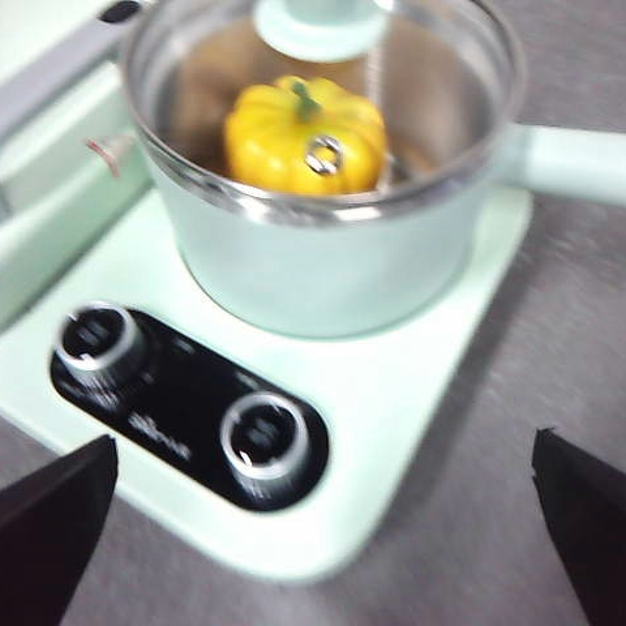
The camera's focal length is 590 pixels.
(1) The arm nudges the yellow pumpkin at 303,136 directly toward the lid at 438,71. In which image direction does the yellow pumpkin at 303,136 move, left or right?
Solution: right
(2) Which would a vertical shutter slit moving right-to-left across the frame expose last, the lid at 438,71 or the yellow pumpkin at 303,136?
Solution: the yellow pumpkin
